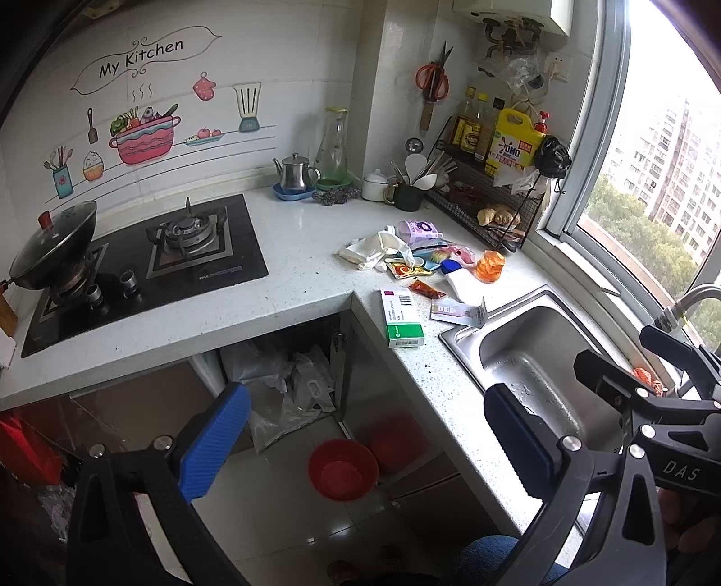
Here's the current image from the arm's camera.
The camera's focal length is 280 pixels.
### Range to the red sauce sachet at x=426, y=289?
53.4 centimetres.

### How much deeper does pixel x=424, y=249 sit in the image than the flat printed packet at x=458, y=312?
8.5 centimetres.

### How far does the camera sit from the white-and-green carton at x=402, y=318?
44.1 centimetres.

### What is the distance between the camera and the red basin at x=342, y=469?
86.3 centimetres.

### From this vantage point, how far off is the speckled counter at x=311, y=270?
53.8 centimetres.

